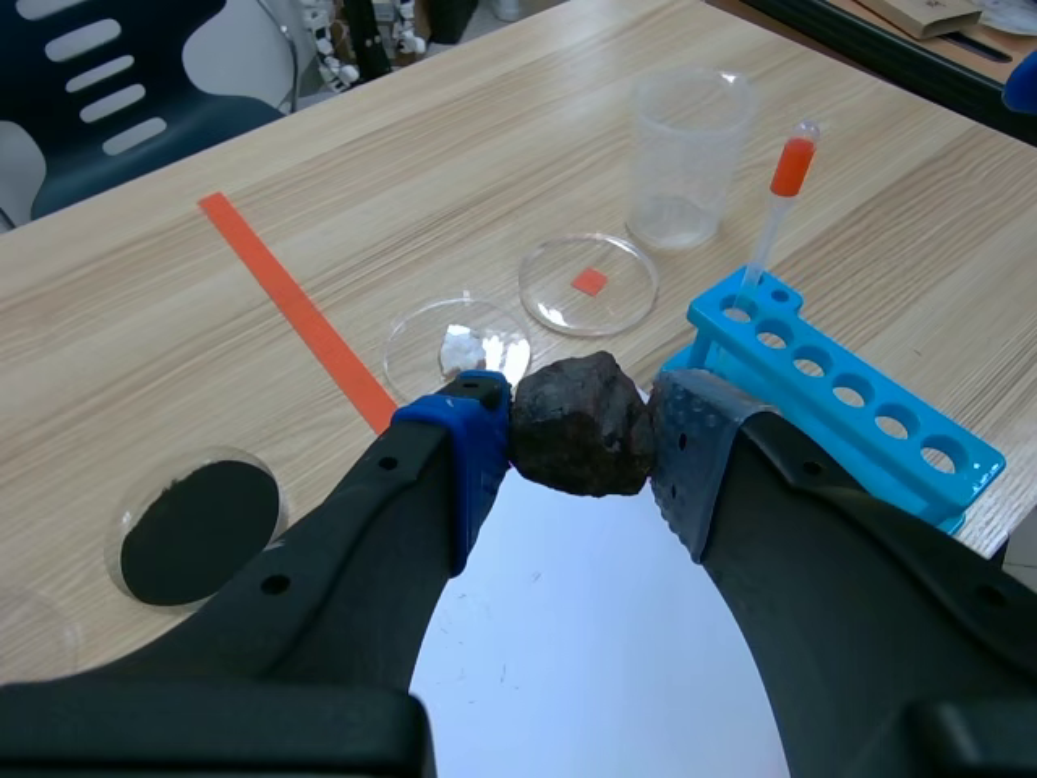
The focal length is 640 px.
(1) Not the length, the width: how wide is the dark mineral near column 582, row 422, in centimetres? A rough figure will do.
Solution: 3 cm.
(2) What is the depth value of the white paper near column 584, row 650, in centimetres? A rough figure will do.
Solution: 29 cm.
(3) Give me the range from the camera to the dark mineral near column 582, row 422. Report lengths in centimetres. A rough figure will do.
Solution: 13 cm.
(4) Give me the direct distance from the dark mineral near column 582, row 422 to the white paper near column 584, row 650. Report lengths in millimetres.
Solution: 199 mm.
